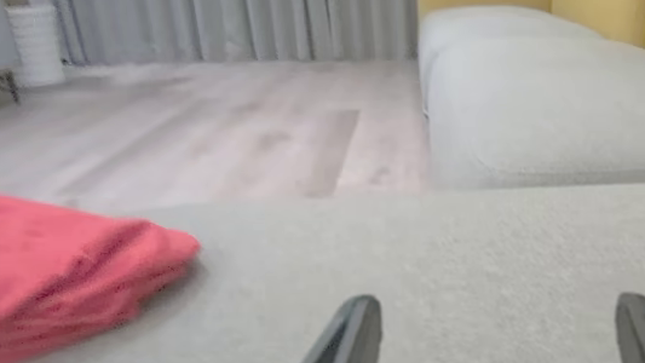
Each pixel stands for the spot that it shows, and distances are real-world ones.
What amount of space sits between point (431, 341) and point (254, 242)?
0.178 metres

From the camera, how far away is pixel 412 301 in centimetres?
30.9

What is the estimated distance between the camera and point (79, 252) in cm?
33.2

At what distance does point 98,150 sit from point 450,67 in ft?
4.339

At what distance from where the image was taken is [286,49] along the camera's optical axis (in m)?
3.932

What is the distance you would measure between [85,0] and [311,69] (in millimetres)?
1388

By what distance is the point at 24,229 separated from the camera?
38.2 centimetres

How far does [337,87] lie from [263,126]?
2.561 ft

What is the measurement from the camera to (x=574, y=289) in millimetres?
293

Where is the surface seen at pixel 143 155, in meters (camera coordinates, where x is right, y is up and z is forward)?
(-0.540, 0.071, 2.113)

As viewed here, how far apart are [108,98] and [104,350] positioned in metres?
2.882

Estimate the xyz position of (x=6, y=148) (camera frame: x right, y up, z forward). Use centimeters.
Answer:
(-102.0, 9.4, 234.3)

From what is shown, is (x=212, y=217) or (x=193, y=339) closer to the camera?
(x=193, y=339)

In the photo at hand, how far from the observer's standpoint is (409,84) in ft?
9.890

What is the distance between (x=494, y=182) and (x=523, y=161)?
0.041 meters

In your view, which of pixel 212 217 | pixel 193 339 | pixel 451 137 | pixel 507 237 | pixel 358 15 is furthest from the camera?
pixel 358 15

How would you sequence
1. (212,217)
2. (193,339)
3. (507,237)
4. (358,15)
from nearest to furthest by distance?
1. (193,339)
2. (507,237)
3. (212,217)
4. (358,15)

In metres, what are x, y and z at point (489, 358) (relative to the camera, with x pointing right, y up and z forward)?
(0.073, -0.080, 0.253)

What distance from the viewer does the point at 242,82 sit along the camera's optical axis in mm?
3277

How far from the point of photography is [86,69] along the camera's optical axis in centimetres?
393.4

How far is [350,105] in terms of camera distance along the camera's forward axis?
260.6cm

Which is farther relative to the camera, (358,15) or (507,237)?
(358,15)
